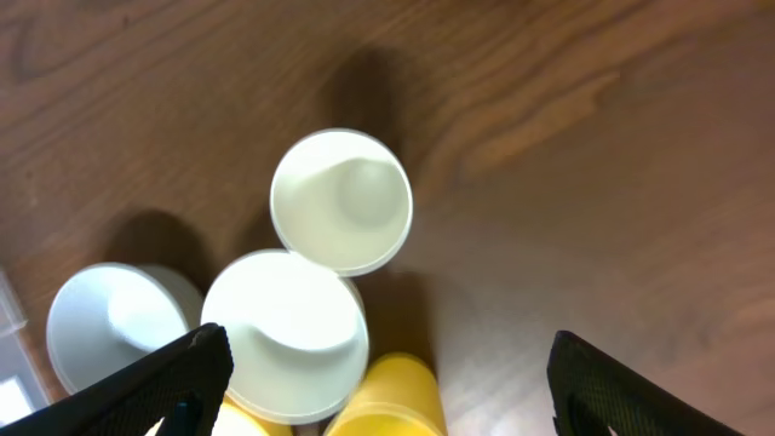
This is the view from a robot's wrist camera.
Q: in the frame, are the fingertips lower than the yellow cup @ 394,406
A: no
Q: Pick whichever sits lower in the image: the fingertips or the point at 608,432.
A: the point at 608,432
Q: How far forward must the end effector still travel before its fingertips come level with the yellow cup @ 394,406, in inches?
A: 3.3
